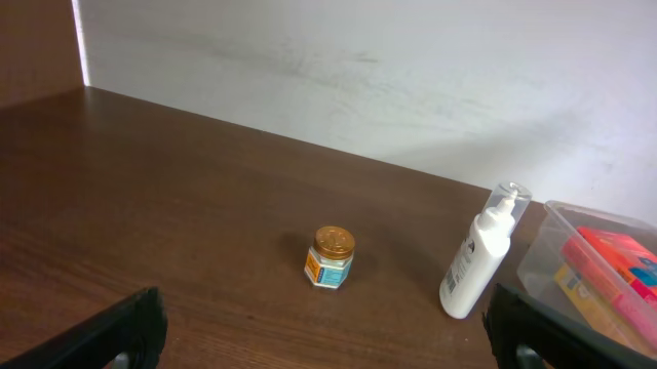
The distance from the fingertips to the white bottle at (485, 246) is 9 inches.
Moving straight along its axis, the tool tip reaches the level of the small gold-lidded jar at (330, 257) after 7 inches.
